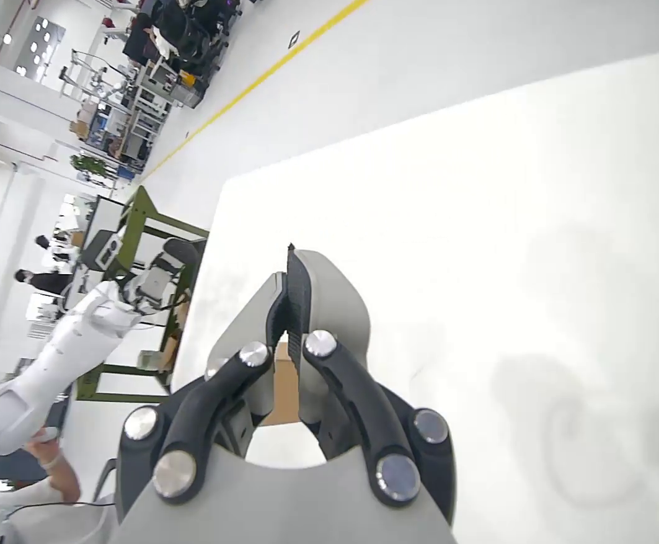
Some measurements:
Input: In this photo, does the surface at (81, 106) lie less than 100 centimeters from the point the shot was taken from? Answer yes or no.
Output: no
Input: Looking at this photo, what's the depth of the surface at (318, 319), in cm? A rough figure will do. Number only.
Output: 10
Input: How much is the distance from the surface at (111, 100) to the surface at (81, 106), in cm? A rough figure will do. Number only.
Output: 40
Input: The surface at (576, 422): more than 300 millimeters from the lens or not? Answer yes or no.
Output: no
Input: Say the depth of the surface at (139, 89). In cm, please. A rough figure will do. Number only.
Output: 301
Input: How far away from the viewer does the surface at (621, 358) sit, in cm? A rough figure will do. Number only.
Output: 19
